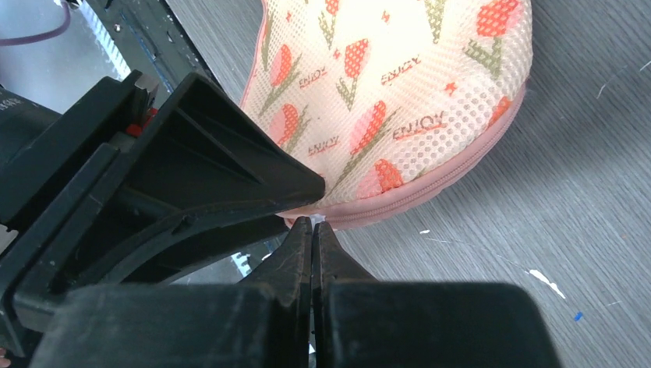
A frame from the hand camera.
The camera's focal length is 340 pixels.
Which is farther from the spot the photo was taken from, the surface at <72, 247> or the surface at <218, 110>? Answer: The surface at <218, 110>.
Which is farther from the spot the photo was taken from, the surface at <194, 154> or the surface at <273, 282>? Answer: The surface at <194, 154>.
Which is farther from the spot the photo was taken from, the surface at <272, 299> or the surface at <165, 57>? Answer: The surface at <165, 57>.
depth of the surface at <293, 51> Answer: 227 mm.
